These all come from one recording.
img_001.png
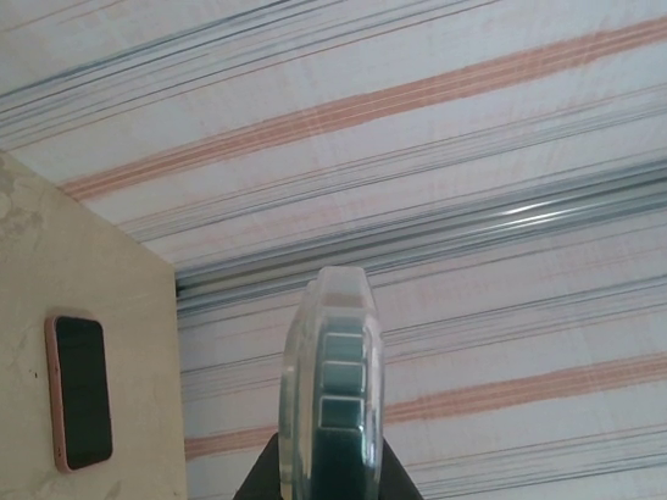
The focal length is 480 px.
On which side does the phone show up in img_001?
left

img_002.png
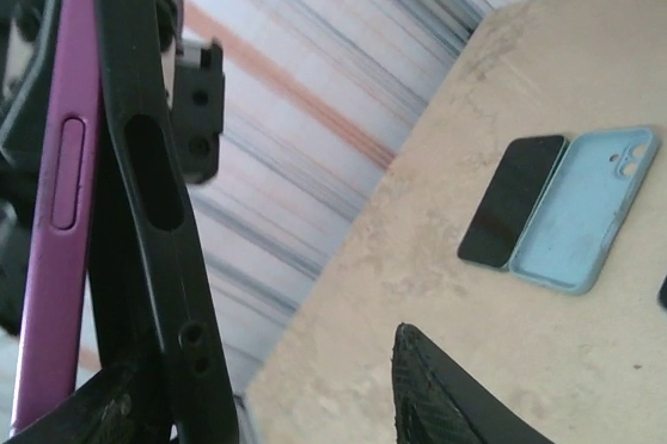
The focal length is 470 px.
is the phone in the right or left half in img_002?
right

